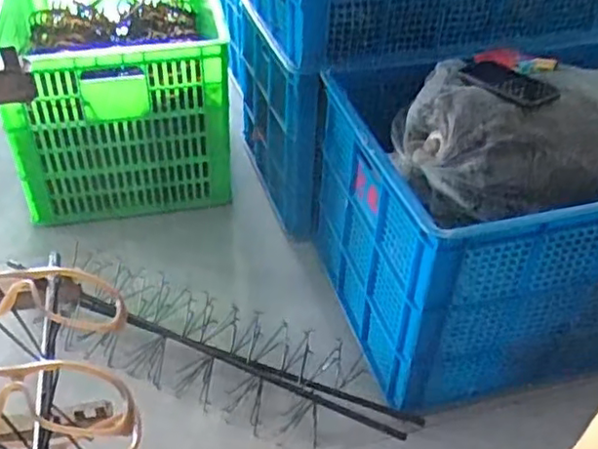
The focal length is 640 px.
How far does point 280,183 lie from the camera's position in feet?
4.718

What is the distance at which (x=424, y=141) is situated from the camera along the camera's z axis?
985 millimetres

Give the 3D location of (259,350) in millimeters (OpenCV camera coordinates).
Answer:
(-67, 216, 1094)

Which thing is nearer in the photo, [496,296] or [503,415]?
[496,296]

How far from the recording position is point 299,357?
42.34 inches

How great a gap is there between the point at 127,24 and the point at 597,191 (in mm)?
1377

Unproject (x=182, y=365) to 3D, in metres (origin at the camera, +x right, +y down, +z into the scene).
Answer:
(-0.191, 0.232, 1.044)

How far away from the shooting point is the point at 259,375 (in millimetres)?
1014

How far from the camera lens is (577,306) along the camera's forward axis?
0.986 metres

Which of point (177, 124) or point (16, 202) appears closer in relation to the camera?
point (177, 124)

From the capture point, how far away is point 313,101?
46.86 inches

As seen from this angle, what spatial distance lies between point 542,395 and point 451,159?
424 mm

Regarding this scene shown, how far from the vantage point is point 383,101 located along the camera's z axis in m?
1.275

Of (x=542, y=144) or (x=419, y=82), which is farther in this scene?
(x=419, y=82)

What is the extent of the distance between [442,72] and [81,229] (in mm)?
810

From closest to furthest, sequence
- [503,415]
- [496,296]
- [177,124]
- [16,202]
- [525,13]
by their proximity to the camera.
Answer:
[496,296]
[503,415]
[525,13]
[177,124]
[16,202]

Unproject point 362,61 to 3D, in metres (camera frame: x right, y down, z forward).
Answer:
(0.117, -0.304, 1.201)

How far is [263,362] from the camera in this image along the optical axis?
108.5cm

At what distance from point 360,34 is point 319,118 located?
0.549 ft

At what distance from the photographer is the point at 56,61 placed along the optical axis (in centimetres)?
119.0

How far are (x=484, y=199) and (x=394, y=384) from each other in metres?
0.306

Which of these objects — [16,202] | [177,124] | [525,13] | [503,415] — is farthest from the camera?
[16,202]

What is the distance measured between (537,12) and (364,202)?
526mm
